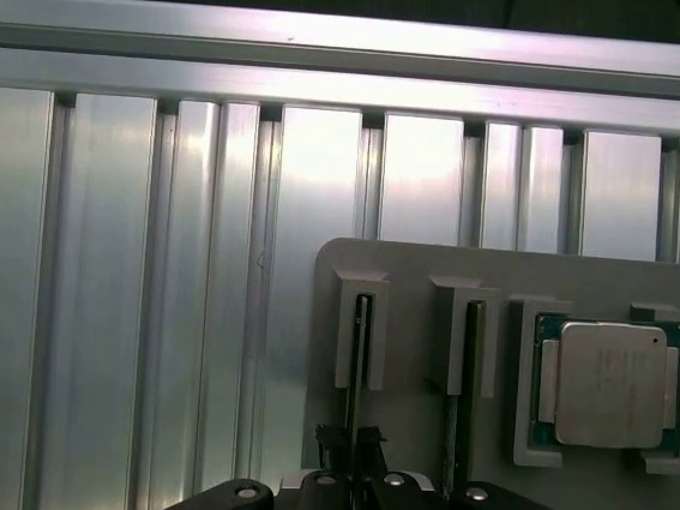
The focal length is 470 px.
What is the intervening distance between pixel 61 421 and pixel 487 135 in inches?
7.75

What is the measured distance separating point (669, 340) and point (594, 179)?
2.58 inches

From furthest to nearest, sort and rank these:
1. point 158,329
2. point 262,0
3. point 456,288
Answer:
point 262,0, point 158,329, point 456,288

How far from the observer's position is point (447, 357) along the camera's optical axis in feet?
0.513

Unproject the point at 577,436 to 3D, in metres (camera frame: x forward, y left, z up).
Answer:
(0.163, -0.082, -0.063)

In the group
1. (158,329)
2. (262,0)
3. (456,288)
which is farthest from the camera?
(262,0)

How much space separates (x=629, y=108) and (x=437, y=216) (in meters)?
0.090

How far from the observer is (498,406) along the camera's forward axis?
17.4 centimetres

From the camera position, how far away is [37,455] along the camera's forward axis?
0.562 feet

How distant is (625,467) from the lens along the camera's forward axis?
17.6 centimetres

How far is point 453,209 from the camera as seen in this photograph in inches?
7.25

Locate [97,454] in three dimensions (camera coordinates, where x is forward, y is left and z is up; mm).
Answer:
(172, 91, -75)

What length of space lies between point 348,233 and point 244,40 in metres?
0.086

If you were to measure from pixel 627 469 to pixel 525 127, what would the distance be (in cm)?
13.6

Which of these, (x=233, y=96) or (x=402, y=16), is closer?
(x=233, y=96)

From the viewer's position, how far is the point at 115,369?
174 mm

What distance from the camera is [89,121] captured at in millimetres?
179

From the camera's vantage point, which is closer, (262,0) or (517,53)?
(517,53)

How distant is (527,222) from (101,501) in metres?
0.195

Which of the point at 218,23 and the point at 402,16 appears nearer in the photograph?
the point at 218,23

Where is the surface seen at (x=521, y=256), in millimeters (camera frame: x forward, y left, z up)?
(181, -69, -1)

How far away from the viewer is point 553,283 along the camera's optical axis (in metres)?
0.180

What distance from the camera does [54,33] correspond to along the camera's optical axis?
18.0 centimetres
